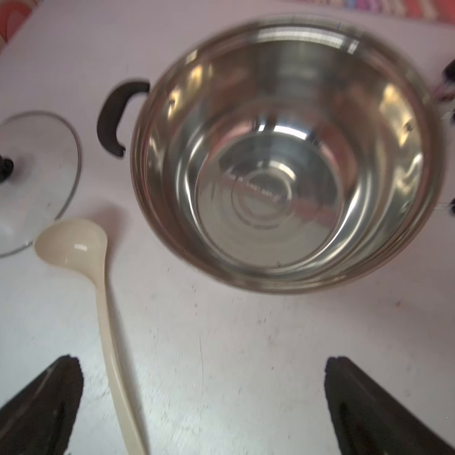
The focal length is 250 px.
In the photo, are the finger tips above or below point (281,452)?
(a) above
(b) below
(a) above
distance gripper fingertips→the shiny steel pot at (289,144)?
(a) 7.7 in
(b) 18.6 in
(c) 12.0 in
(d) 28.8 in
(c) 12.0 in
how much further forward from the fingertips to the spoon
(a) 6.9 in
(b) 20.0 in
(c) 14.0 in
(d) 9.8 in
(d) 9.8 in
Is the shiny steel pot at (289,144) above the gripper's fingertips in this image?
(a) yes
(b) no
(a) yes
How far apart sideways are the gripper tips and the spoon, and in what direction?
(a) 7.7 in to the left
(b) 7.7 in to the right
(a) 7.7 in to the left
